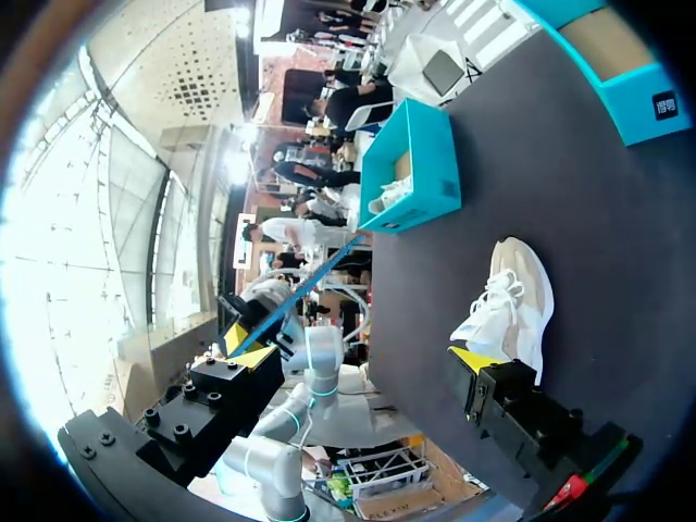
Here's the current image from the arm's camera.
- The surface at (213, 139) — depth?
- about 4.3m
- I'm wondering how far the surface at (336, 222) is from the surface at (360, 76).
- about 2.7m
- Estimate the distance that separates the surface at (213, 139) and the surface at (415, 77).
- about 5.6m
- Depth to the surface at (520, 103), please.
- about 0.3m
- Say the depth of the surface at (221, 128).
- about 4.3m
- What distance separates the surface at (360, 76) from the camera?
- about 3.0m
